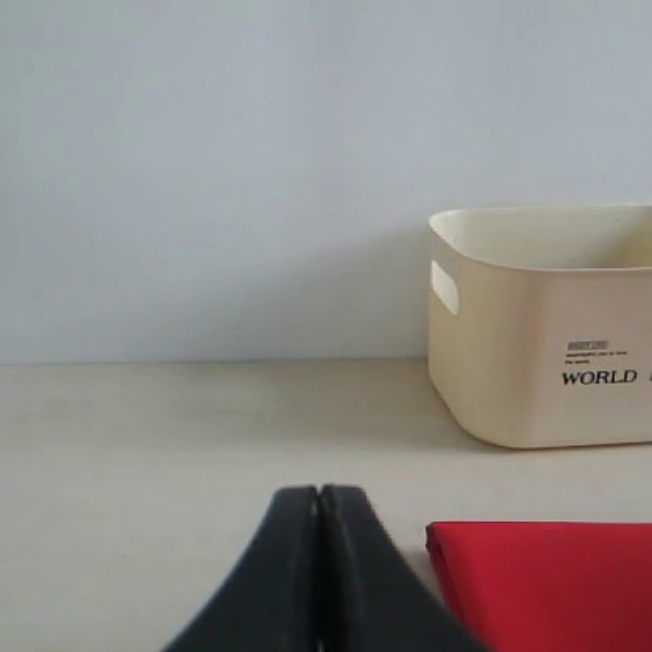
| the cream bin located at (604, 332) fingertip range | 17.6 in |
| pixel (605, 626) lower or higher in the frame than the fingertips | lower |
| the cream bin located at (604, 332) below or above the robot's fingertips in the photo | above |
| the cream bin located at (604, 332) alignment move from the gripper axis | 7.7 in to the right and 4.2 in down |
